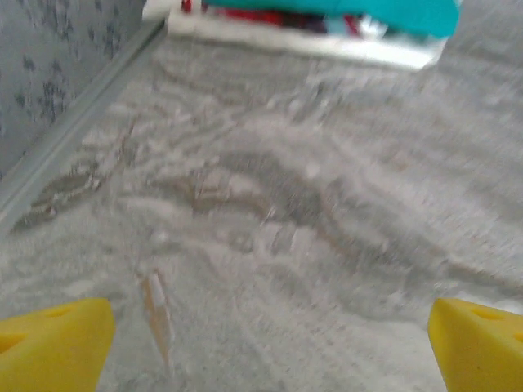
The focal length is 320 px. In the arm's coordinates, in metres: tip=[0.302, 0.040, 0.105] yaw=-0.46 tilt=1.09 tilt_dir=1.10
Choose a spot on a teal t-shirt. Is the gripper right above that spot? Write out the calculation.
Teal t-shirt: pixel (384, 11)
Where the gripper would land: (266, 367)
Error right in the picture ≈ 0.101 m
Error up in the picture ≈ 0.267 m
Picture right, in the arm's axes = (cos(yaw), sin(yaw)) = (cos(-0.46), sin(-0.46)) = (0.896, -0.444)
Picture up, in the arm's axes = (-sin(yaw), cos(yaw)) = (0.444, 0.896)
Move = error right * picture right + error up * picture up = 0.101 * (0.896, -0.444) + 0.267 * (0.444, 0.896) = (0.209, 0.194) m
New position = tip + move = (0.302, 0.040) + (0.209, 0.194) = (0.511, 0.234) m
Distance to move = sqrt(0.209^2 + 0.194^2) = 0.285 m
Lined up (within 0.02 m)? 0.285 >= 0.02, so no
